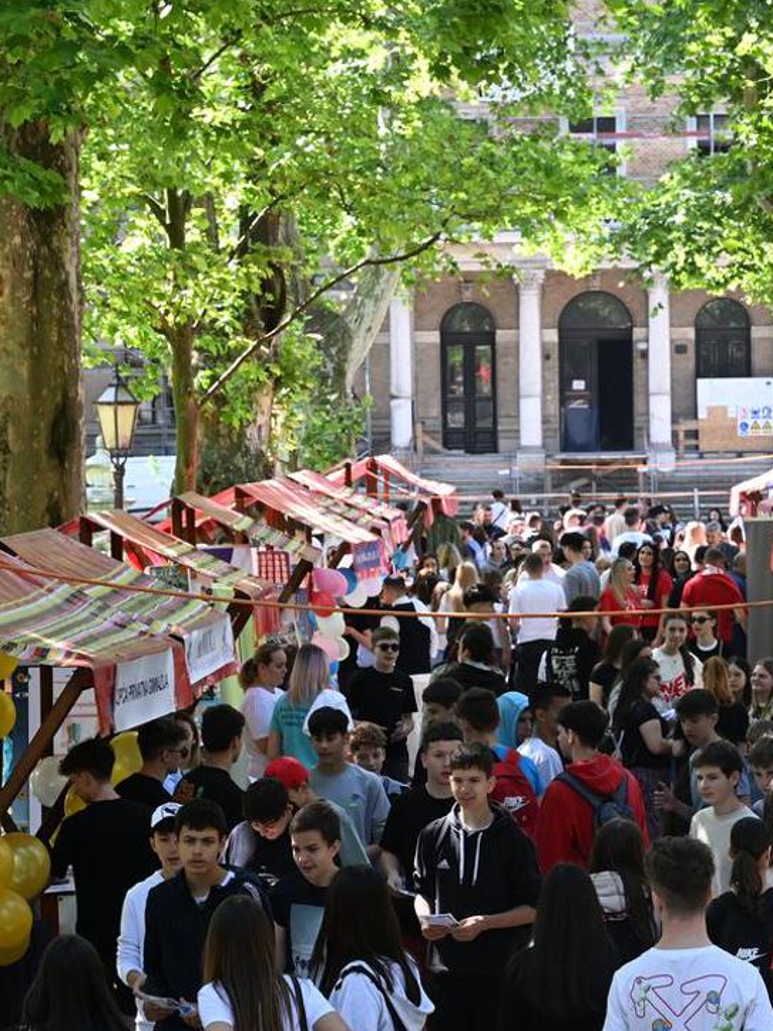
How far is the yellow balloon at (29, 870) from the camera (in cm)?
1092.2
